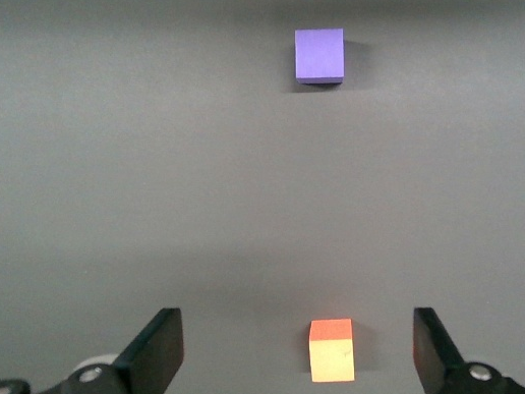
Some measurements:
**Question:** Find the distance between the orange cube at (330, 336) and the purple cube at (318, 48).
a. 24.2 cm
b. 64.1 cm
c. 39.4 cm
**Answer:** c. 39.4 cm

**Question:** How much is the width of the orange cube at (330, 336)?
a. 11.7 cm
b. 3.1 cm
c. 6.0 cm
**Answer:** c. 6.0 cm

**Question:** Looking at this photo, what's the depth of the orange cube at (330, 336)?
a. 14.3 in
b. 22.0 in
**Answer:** b. 22.0 in

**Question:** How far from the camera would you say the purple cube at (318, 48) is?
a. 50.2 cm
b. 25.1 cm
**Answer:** a. 50.2 cm

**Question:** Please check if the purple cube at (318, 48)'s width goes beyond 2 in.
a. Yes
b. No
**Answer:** a. Yes

